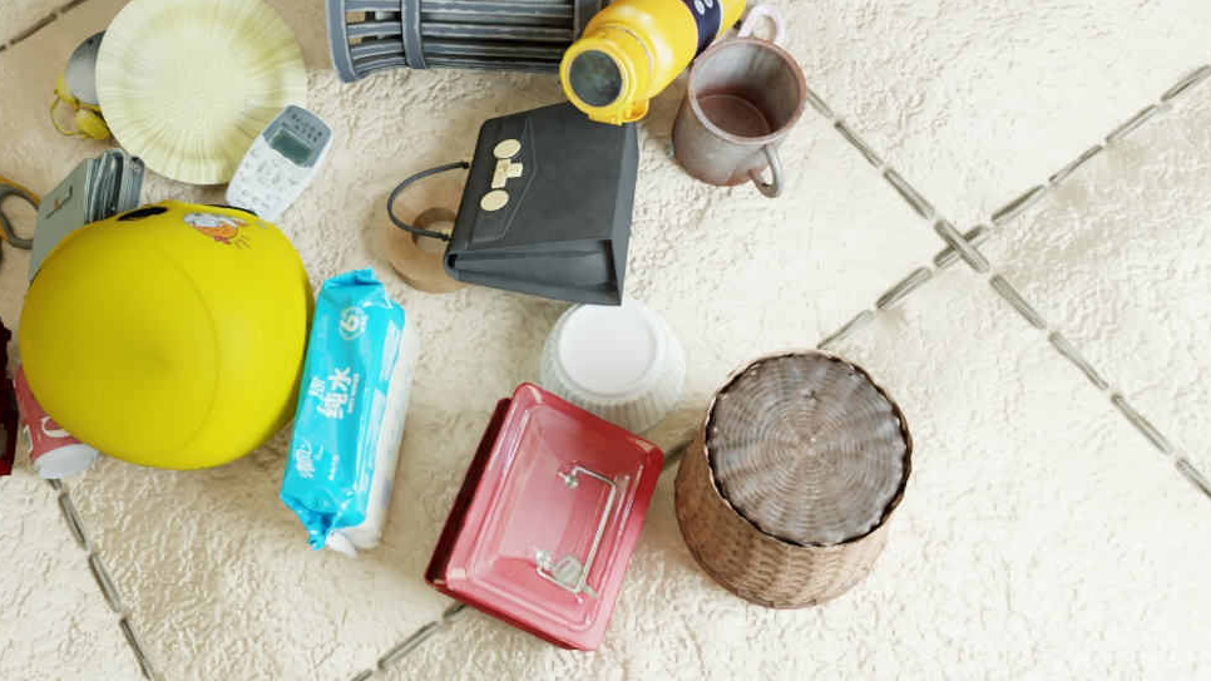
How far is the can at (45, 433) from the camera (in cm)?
94.9
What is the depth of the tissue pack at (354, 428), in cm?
87.3
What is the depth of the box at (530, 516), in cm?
83.7
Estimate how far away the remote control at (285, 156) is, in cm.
101.6
